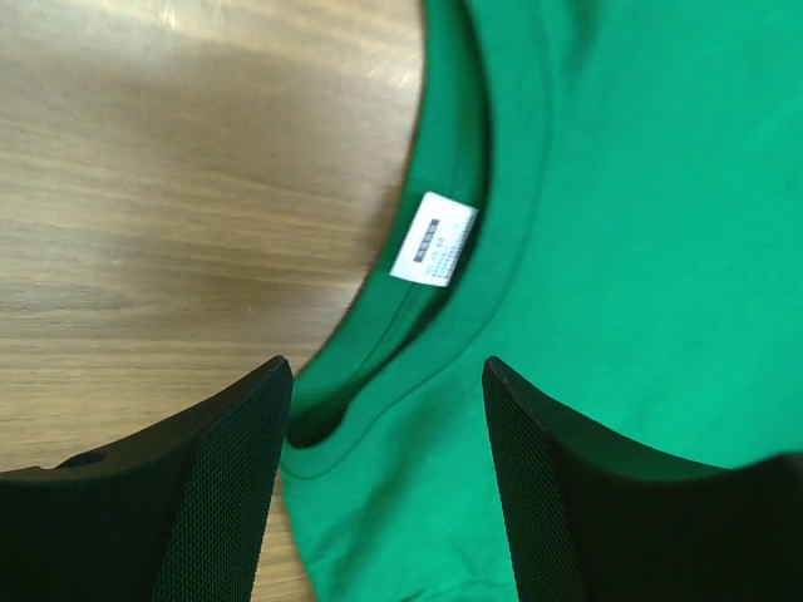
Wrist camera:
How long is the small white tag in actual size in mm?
32
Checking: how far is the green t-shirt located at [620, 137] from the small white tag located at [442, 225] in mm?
82
